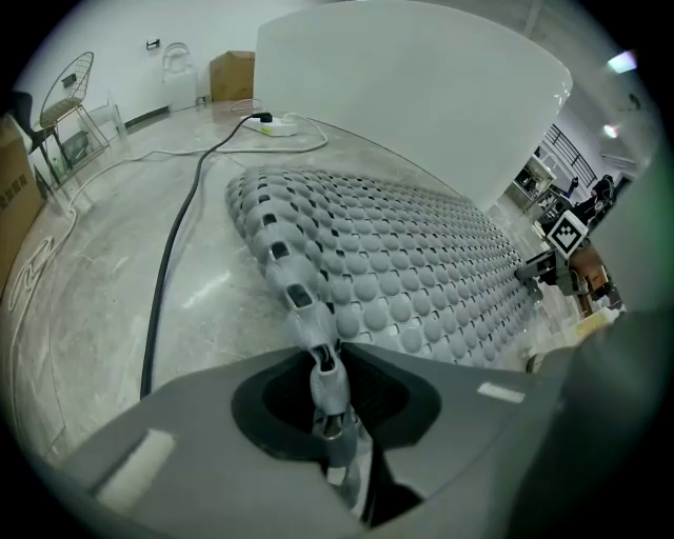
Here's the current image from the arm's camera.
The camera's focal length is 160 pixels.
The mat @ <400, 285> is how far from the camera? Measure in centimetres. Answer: The z-distance from the camera to the mat @ <400, 285> is 15.8 cm.
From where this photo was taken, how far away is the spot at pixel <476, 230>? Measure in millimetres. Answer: The camera is separated from the spot at pixel <476, 230> by 300 mm.
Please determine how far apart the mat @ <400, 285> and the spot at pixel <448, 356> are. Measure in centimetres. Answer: distance from the mat @ <400, 285> to the spot at pixel <448, 356> is roughly 9.1 cm
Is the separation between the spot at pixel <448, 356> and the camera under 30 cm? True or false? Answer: True.
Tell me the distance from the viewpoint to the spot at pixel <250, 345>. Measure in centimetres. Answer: In this image, the depth of the spot at pixel <250, 345> is roughly 10.0 cm.
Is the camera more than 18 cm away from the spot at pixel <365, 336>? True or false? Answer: False.
